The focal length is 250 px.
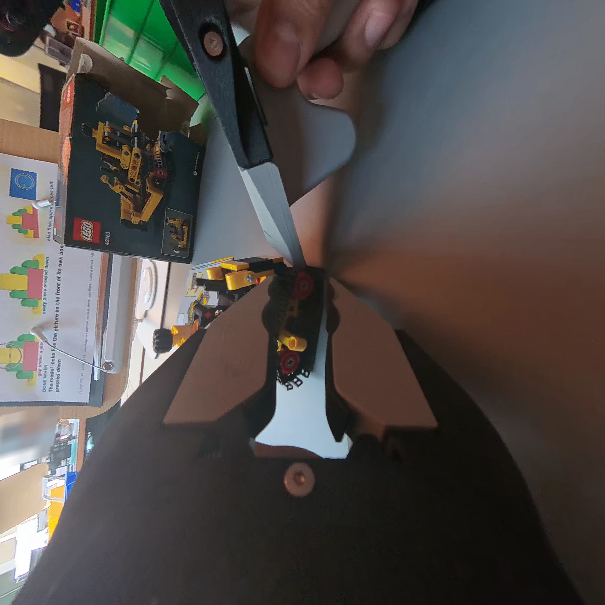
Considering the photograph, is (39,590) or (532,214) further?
(532,214)

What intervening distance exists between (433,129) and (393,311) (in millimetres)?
85

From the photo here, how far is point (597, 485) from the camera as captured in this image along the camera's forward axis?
7.6 centimetres

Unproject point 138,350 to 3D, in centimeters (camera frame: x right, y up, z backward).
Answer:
(-33.0, -9.8, -51.2)

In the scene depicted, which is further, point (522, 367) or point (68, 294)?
point (68, 294)

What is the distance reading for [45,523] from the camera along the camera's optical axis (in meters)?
3.446

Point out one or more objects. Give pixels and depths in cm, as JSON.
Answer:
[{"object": "printed sheet", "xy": [29, 278], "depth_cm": 29.6}]

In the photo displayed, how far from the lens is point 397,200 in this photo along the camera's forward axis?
12.6 centimetres

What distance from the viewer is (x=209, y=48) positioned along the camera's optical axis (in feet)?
0.267

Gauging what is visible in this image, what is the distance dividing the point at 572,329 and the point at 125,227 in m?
0.333

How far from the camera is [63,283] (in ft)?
0.999

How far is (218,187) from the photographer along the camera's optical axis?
10.85 inches

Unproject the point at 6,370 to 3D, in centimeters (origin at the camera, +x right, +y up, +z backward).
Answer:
(-34.6, -7.9, -29.6)

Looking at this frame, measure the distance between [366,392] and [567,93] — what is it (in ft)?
0.388

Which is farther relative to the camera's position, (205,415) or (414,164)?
(414,164)

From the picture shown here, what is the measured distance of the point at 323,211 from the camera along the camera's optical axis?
16.2 centimetres

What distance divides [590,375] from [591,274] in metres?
0.031

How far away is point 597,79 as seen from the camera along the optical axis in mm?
79
